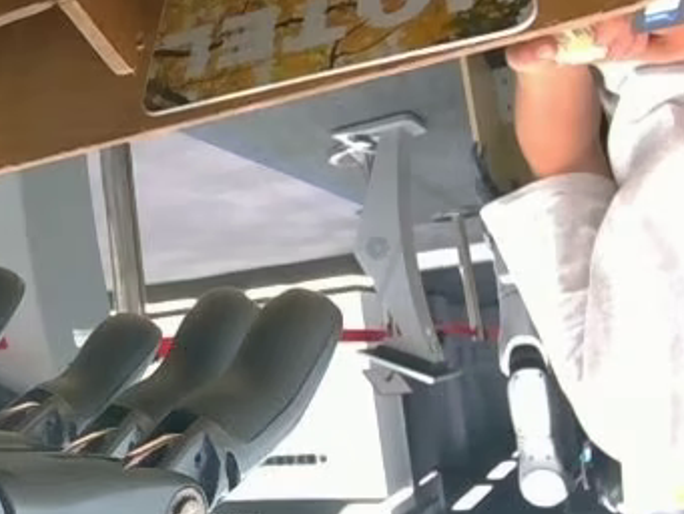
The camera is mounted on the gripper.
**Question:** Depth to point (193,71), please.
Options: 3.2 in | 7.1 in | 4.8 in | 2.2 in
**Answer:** 4.8 in

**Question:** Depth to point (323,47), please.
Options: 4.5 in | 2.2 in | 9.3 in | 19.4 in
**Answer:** 4.5 in

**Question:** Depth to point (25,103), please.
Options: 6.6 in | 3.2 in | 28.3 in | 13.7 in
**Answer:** 6.6 in

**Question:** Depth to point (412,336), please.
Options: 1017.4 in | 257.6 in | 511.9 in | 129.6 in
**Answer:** 129.6 in

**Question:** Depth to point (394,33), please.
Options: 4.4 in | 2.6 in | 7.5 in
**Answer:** 4.4 in

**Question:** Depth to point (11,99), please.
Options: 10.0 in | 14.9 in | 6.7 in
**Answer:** 6.7 in

